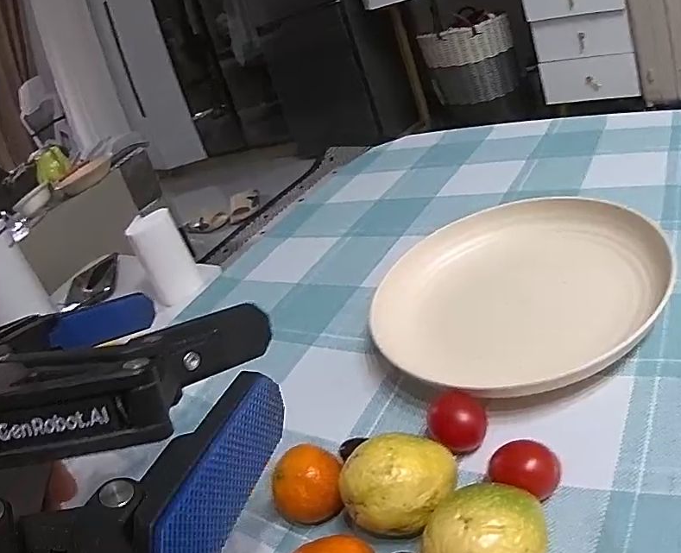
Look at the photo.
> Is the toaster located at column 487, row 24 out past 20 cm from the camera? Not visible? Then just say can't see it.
can't see it
